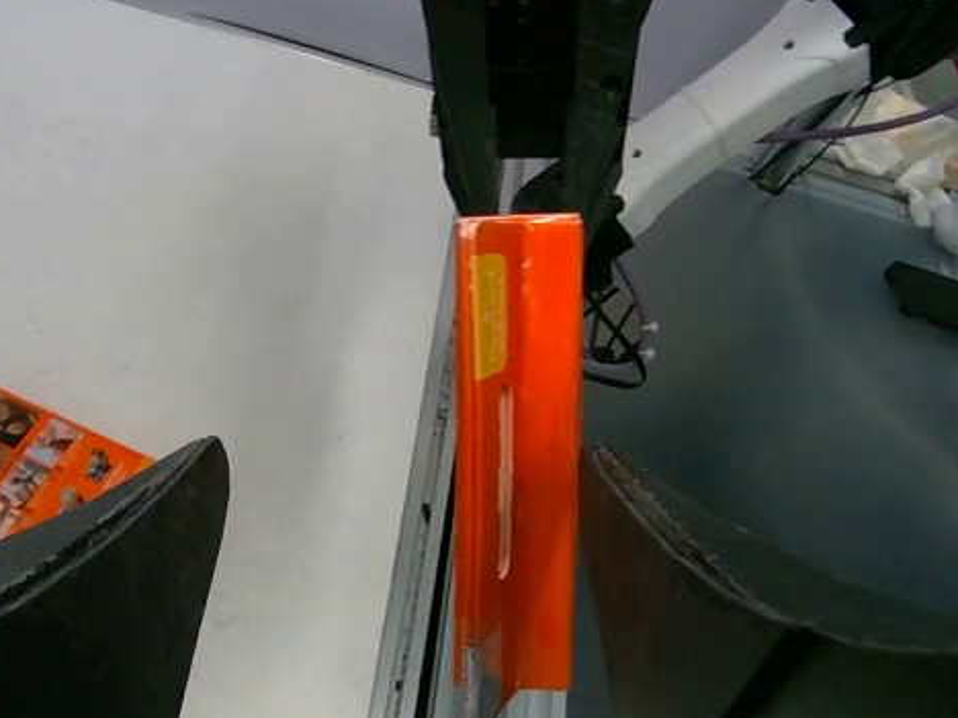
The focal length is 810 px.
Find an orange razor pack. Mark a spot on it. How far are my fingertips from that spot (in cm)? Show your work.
Where the fingertips would meet: at (404, 455), depth ~ 14.9 cm
Orange razor pack: at (520, 260), depth ~ 15.0 cm
Ahead = object depth - fingertip depth = 15.0 - 14.9 = 0.1 cm
Right of the fingertips ~ 2.2 cm
Down from the fingertips ~ -3.6 cm
Distance = sqrt(ahead**2 + right**2 + down**2) = sqrt(0.1**2 + 2.2**2 + (-3.6)**2) = 4.2 cm
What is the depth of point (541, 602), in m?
0.159
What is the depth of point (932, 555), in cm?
67.4
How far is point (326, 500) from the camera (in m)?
0.572
